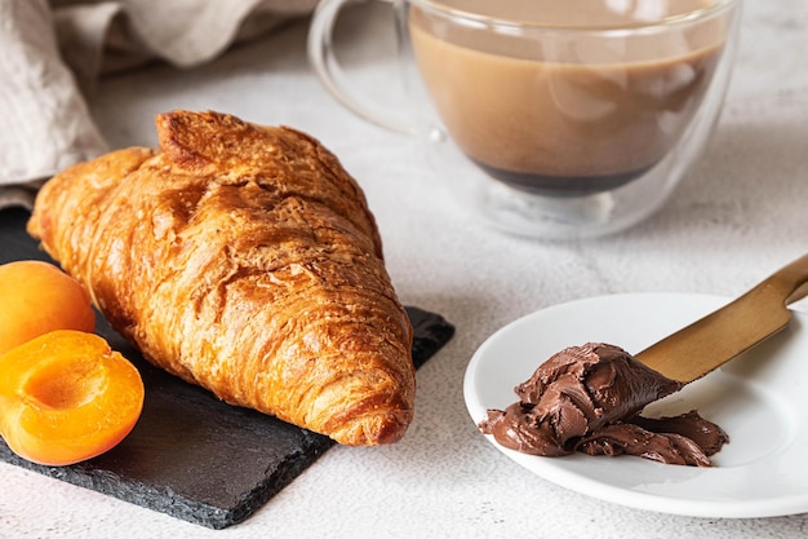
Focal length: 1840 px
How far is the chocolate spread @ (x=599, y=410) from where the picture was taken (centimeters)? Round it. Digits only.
51

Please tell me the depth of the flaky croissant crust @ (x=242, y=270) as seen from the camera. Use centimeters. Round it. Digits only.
56

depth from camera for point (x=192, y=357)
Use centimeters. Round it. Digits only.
56

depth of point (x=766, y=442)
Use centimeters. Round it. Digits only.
53

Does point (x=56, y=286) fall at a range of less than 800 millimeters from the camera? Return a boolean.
true

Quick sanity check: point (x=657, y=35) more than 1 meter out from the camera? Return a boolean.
false

